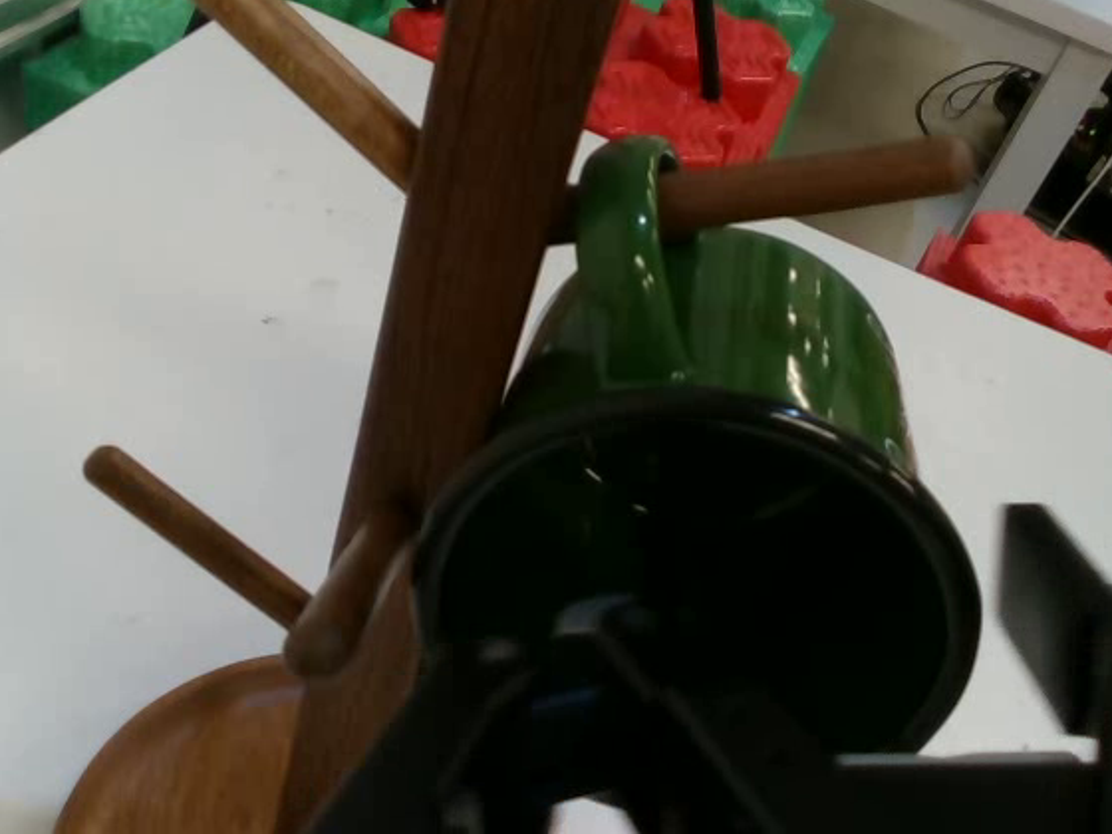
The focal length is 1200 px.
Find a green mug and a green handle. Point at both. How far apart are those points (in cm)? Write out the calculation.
Green mug: at (699, 455), depth ≈ 23.0 cm
Green handle: at (616, 247), depth ≈ 18.2 cm
Offset across the image ≈ 3.9 cm
Depth offset = 23.0 - 18.2 = 4.8 cm
Straight-line distance = √(offset across the image² + depth offset²) = √(3.9² + 4.8²) = 6.2 cm
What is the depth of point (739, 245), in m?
0.205
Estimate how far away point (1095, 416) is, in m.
0.679
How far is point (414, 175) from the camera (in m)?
0.187
